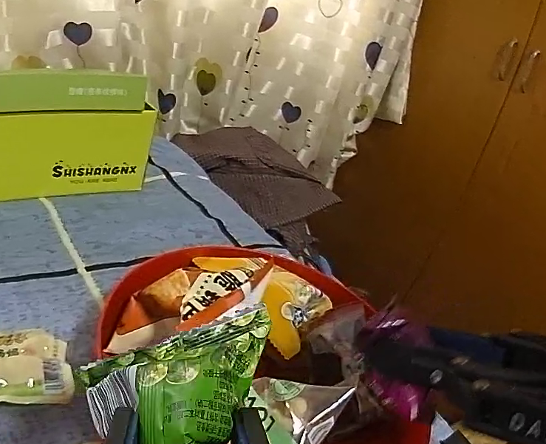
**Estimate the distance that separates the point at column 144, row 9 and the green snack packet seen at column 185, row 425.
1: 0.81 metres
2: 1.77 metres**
1

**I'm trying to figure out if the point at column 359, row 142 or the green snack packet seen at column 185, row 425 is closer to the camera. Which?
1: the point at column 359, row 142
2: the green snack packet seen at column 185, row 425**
2

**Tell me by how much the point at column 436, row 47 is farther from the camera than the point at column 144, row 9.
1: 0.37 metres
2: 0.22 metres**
2

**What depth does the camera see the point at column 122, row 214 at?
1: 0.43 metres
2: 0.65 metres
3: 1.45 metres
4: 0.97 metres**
1

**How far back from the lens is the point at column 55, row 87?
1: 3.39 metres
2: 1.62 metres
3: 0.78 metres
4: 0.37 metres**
4

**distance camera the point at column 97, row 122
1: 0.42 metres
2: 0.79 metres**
1

